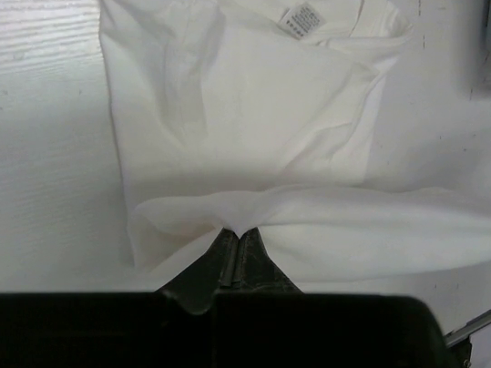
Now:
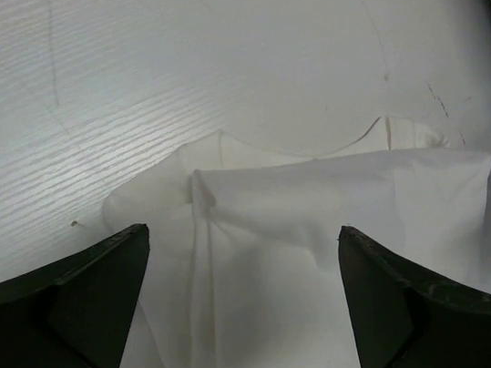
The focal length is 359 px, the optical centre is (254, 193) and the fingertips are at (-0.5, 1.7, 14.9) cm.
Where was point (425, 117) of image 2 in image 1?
[400, 3]
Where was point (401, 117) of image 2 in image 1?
out of view
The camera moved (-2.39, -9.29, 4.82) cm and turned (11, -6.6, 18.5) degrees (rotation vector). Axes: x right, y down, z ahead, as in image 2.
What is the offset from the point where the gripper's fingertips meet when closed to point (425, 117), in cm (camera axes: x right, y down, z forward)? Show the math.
Match in image 1: (400, 3)
Lens distortion: small
Without the rotation = (400, 3) rotated by (-11, 6.6, -18.5) degrees = (379, 37)
Disparity in y = 37 − 117 = -80 px
Pixels from centre = 37 − 193 = -156 px
Depth = (focal length × move down − pixels from centre × move ahead) / disparity = (359 × (-9.29) − (-156) × 4.82) / (-80) = (-3335.11 − (-751.92)) / (-80) = -2583.19 / (-80) = 32.3 cm
Right of the camera ≈ 15.6 cm
Down from the camera ≈ -6.9 cm
Offset = (right, down, depth) − fingertips = (15.6, -6.9, 32.3) − (-0.5, 1.7, 14.9) = (16.1, -8.6, 17.4) cm
Is that point where the fingertips would close? no
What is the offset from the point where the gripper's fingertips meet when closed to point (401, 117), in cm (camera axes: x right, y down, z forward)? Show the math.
Match in image 1: out of view, so can't triangulate
Estimated depth ≈ 30.9 cm
Right of the camera ≈ 12.7 cm
Down from the camera ≈ -6.7 cm
Offset = (right, down, depth) − fingertips = (12.7, -6.7, 30.9) − (-0.5, 1.7, 14.9) = (13.2, -8.4, 16.0) cm
Is that point where the fingertips would close? no
